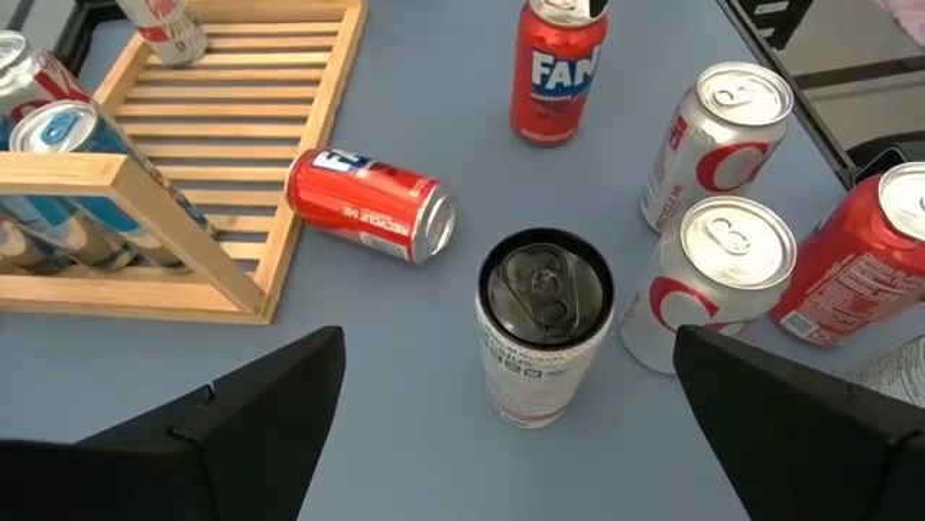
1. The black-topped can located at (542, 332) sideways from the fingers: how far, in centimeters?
Right by 2.0 centimeters.
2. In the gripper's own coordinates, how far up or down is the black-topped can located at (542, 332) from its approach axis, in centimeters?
Down by 3.4 centimeters.
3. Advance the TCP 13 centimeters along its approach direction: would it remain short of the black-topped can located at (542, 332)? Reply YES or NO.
NO.
